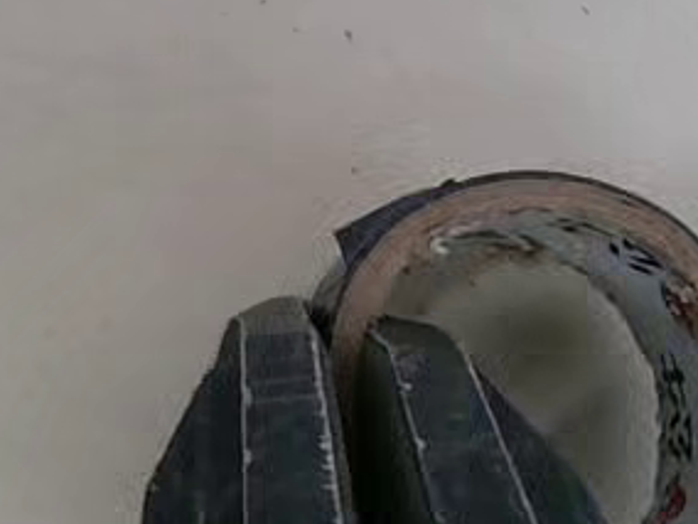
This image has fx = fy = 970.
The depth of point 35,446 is 11 centimetres.
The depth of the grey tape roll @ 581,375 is 12 centimetres.
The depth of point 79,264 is 11 centimetres.
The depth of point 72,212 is 11 centimetres.
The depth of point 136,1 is 12 centimetres.
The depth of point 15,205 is 11 centimetres.
